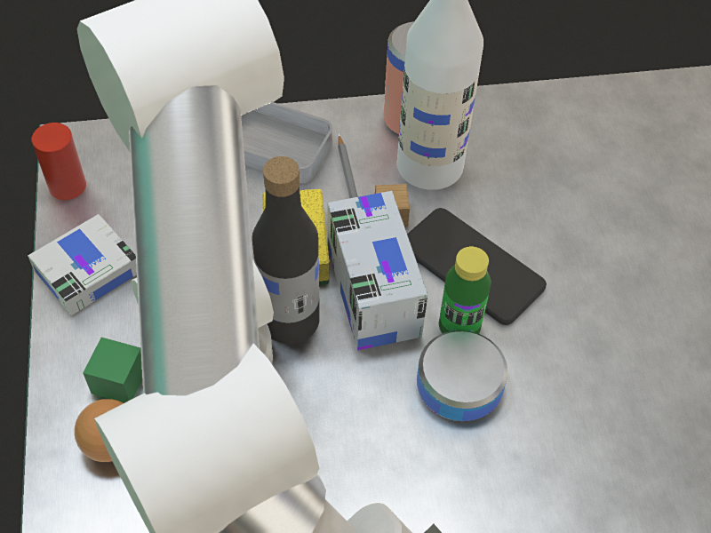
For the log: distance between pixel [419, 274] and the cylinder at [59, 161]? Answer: 399 millimeters
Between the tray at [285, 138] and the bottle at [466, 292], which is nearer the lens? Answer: the bottle
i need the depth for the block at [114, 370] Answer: 958 millimeters
